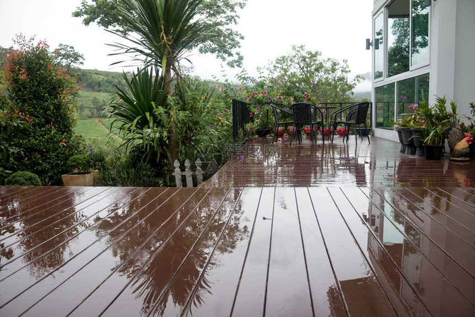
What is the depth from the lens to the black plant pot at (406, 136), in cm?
522.7
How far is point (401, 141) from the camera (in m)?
5.453
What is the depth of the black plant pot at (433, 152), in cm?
457.4
